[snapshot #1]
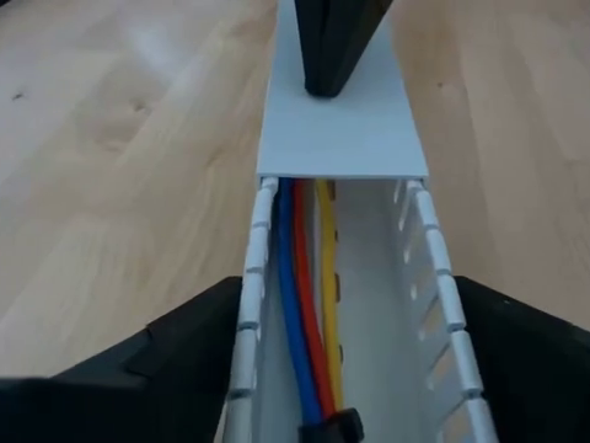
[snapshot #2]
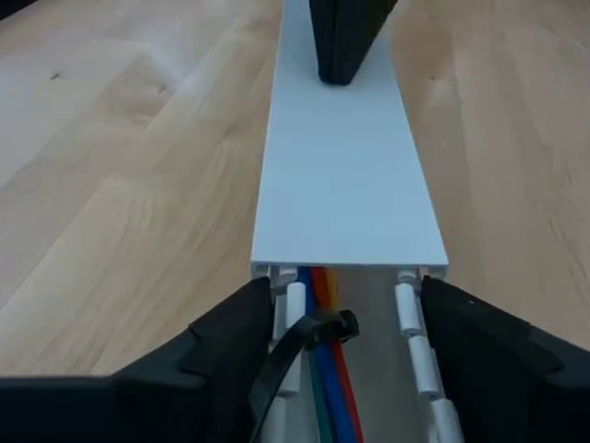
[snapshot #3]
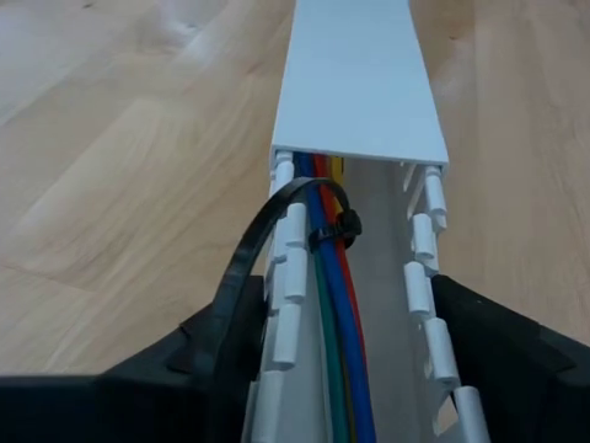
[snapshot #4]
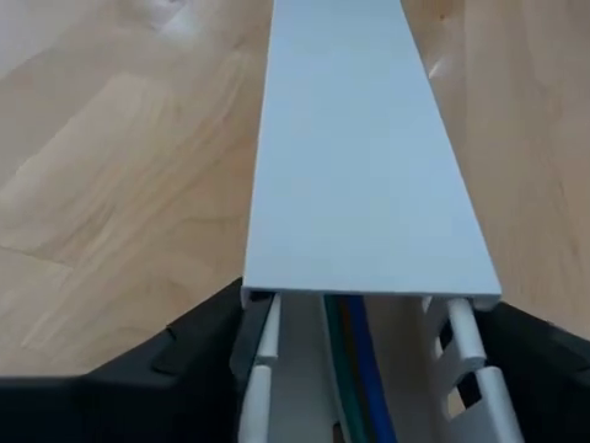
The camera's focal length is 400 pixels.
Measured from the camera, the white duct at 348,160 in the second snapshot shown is 13 cm away.
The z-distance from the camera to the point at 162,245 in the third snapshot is 15 cm.
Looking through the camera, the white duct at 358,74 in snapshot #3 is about 14 cm away.
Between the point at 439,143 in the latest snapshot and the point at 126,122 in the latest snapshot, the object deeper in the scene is the point at 126,122 in the latest snapshot.
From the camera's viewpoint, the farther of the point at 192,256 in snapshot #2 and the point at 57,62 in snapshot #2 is the point at 57,62 in snapshot #2.
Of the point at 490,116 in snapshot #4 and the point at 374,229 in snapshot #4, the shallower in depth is the point at 374,229 in snapshot #4.
